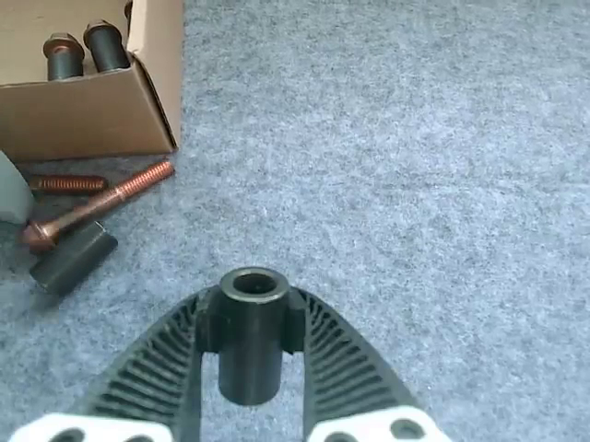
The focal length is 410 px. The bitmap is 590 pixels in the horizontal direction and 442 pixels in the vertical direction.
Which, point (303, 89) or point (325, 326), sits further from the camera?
point (303, 89)

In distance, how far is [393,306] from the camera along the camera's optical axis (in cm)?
18.6

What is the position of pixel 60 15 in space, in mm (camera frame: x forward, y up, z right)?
(250, 124, -146)

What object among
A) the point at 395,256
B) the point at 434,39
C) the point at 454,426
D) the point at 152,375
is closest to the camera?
the point at 152,375

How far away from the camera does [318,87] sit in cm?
23.0

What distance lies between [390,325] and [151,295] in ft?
0.36

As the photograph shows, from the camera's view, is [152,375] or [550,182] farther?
[550,182]

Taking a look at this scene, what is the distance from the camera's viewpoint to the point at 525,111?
0.22 m

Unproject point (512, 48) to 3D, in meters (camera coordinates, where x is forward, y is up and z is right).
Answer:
(0.242, 0.100, 0.122)

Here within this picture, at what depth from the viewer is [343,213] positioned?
0.669ft

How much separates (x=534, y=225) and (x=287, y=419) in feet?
0.47

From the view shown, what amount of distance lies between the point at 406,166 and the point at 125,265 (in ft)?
0.48

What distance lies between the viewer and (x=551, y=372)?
0.569 ft

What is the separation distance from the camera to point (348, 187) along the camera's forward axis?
0.21m

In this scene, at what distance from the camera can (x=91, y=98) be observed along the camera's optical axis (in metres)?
0.17

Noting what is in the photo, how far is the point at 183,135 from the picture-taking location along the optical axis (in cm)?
22.0

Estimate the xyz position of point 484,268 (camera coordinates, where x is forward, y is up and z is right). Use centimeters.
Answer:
(19.2, -2.2, 8.4)

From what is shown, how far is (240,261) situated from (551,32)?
0.742 feet

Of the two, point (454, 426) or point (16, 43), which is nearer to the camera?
point (454, 426)

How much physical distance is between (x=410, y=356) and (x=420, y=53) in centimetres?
16.8

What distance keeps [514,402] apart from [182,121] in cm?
20.3

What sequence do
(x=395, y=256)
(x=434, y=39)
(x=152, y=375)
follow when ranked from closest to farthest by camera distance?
(x=152, y=375) → (x=395, y=256) → (x=434, y=39)

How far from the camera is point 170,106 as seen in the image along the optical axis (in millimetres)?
196
